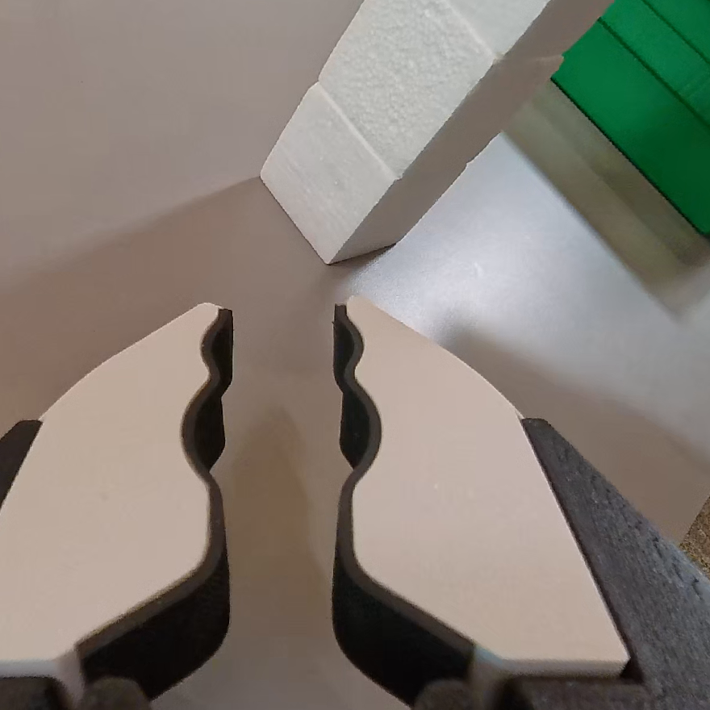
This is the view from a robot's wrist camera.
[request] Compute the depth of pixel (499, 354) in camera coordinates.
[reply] Estimated at 29 centimeters.
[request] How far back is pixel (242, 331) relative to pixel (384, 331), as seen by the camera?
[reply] My estimate is 10 centimeters.
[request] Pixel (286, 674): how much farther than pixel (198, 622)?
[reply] Estimated 9 centimeters.
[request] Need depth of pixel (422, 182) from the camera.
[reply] 24 centimeters, roughly.
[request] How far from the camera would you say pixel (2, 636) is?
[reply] It's about 6 centimeters away.
